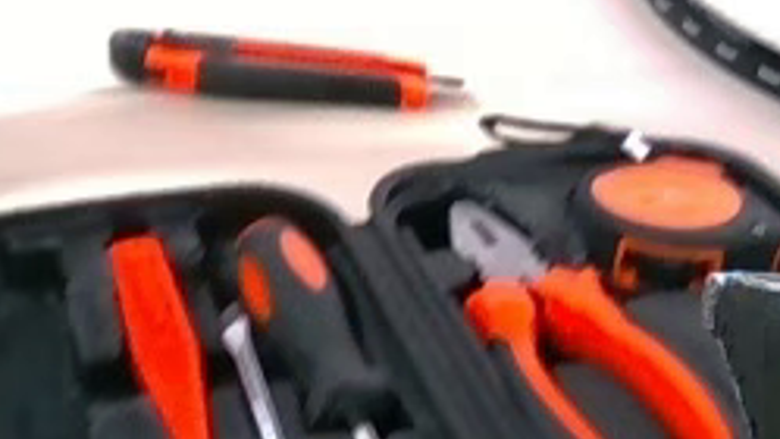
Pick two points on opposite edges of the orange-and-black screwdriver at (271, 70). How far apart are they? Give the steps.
Physical span ≈ 14.8 cm
Edges: (109, 56), (462, 88)
Span in the image = √((462 − 109)² + (88 − 56)²) = 354 px
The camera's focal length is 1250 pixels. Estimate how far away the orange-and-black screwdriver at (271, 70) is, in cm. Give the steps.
Depth = focal length × physical span ÷ span in the image = 1250 × 14.8 ÷ 354 = 52.3 cm
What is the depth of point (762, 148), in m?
0.491
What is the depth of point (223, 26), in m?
0.581
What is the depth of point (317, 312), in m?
0.347
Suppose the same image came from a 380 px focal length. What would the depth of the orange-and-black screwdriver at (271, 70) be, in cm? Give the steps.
Depth = focal length × physical span ÷ span in the image = 380 × 14.8 ÷ 354 = 15.9 cm
